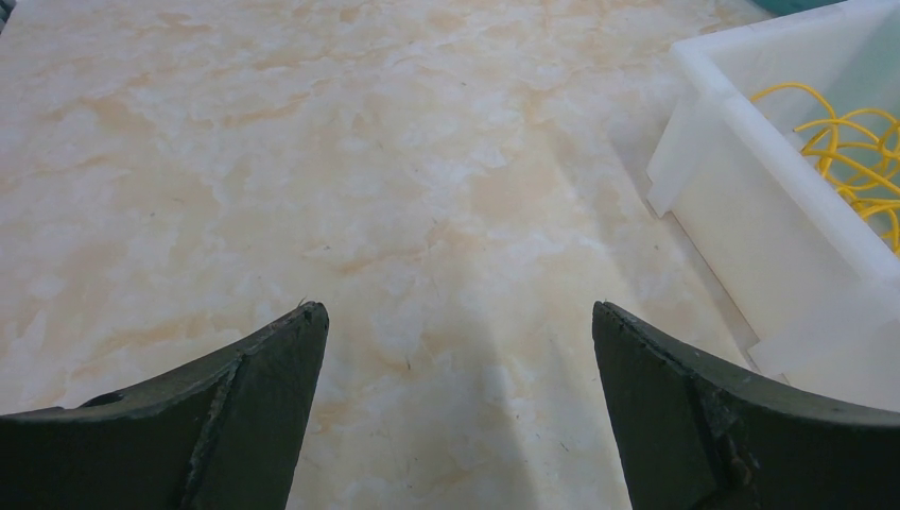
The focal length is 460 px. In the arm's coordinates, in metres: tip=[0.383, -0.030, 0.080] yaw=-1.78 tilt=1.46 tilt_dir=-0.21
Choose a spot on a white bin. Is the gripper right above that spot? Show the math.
White bin: pixel (805, 266)
Where the gripper would land: (465, 379)
Error right in the image ≈ 0.125 m
Error up in the image ≈ 0.021 m
Image right, in the arm's axes = (cos(yaw), sin(yaw)) = (cos(-1.78), sin(-1.78)) = (-0.208, -0.978)
Image up, in the arm's axes = (-sin(yaw), cos(yaw)) = (0.978, -0.208)
Move = error right · image right + error up · image up = 0.125 · (-0.208, -0.978) + 0.021 · (0.978, -0.208) = (-0.005, -0.127) m
New position = tip + move = (0.383, -0.030) + (-0.005, -0.127) = (0.378, -0.157) m
Distance to move = √((-0.005)² + (-0.127)²) = 0.127 m
Lined up (within 0.02 m)? 0.127 ≥ 0.02, so no
